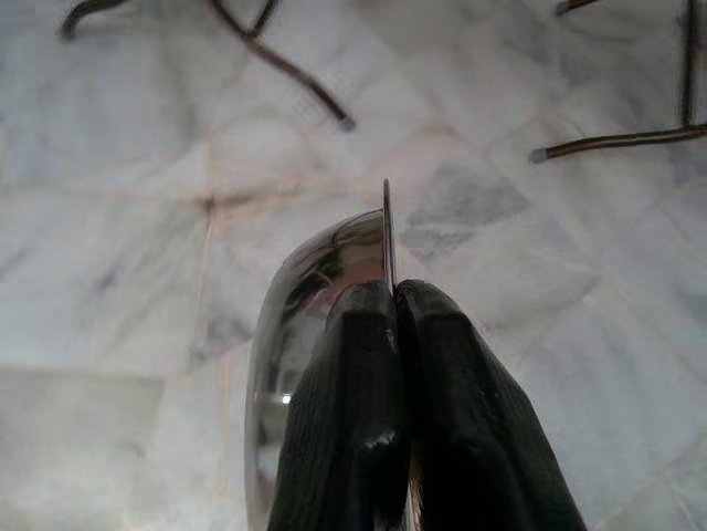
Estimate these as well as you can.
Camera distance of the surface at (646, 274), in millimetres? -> 833 mm
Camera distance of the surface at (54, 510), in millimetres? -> 635 mm
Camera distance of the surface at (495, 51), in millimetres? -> 976 mm
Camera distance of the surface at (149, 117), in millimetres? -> 879 mm
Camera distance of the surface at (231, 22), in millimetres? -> 754 mm
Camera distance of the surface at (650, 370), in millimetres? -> 780 mm
